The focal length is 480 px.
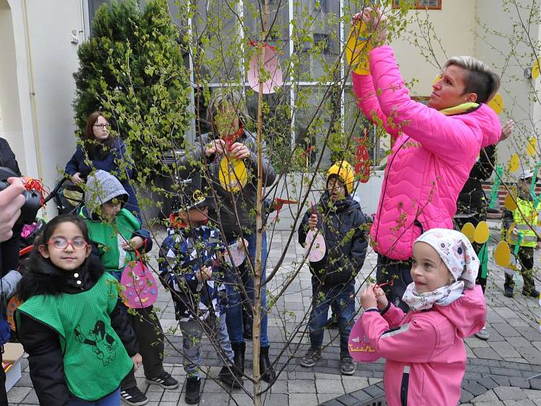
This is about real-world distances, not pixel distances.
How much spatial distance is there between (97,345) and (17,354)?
4.54ft

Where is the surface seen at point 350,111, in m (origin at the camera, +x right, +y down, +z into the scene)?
(0.38, -0.43, 2.26)

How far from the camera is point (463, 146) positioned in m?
2.11

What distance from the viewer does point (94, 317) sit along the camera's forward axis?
7.75 ft

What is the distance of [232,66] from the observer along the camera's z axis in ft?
5.88

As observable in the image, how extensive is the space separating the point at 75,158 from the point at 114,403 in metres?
3.55

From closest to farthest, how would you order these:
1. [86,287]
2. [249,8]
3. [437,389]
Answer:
[249,8], [437,389], [86,287]

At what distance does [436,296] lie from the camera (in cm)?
192

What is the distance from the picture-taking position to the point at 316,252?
269 centimetres

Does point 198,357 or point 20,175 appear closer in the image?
point 198,357

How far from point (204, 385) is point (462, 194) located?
269 cm

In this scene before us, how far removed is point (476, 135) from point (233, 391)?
2208mm

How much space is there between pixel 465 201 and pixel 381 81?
267 cm

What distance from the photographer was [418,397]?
199 centimetres

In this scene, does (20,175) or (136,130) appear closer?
(136,130)

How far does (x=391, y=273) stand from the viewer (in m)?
2.44

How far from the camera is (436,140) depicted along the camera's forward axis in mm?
2047

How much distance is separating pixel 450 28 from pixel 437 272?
367 inches

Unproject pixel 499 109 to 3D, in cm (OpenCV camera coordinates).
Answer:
(148, -60, 307)

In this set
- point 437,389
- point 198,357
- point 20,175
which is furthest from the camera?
point 20,175

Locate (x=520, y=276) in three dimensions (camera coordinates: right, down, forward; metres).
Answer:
(3.02, 0.89, 5.75)

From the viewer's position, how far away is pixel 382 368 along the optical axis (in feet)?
11.7

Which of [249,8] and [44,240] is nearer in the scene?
[249,8]
